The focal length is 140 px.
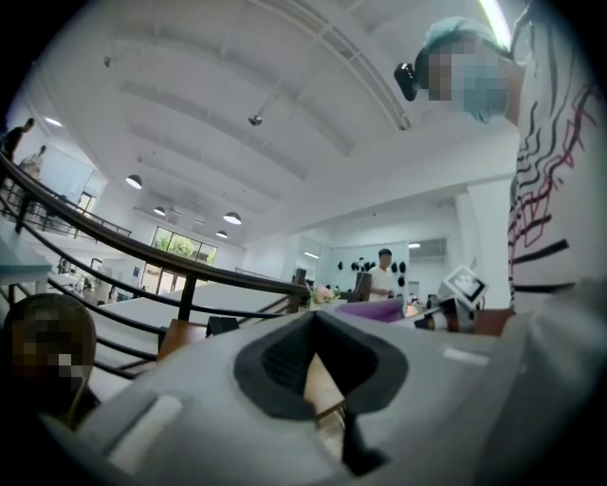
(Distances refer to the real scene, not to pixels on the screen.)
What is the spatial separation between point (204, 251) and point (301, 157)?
5.328 metres

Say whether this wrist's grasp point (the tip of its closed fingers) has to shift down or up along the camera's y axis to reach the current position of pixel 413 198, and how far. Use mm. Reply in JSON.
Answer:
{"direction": "up", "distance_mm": 674}

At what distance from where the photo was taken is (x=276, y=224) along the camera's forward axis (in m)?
4.338

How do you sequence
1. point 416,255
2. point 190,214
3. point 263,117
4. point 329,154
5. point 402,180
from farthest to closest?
point 190,214 → point 416,255 → point 329,154 → point 263,117 → point 402,180

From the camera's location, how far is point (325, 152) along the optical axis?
3.345 metres

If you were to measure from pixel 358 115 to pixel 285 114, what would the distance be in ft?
5.189

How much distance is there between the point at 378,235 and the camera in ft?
14.606

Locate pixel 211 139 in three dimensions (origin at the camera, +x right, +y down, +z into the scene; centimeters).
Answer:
(-269.6, -288.3, 299.6)

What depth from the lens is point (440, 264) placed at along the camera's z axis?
11.659 feet

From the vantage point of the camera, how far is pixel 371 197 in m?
2.119

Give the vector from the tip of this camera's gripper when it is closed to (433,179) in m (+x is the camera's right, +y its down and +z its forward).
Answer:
(1.671, -0.903, 1.362)

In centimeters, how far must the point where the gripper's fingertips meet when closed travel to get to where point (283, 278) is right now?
410.9

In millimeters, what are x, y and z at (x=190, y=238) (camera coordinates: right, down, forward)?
(-4968, -171, 4964)

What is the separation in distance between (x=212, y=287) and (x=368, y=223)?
4835 millimetres

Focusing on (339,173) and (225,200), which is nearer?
(339,173)

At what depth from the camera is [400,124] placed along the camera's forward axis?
1.987 m

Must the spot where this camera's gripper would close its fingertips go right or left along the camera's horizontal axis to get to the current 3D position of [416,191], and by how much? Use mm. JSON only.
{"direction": "right", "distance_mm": 1457}

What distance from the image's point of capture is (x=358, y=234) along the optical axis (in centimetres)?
499.6

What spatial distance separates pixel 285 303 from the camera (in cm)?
277.0

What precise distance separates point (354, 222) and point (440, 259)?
3.244 meters

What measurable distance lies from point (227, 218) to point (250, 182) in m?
1.496

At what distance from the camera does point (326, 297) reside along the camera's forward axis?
1042 mm

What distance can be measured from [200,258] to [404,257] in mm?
7622

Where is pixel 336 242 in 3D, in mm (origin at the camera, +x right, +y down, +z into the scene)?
(1062, -12, 5554)

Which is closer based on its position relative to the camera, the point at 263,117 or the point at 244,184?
the point at 263,117

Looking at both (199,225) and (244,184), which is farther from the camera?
(199,225)

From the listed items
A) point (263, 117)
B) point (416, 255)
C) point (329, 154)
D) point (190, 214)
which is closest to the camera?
point (263, 117)
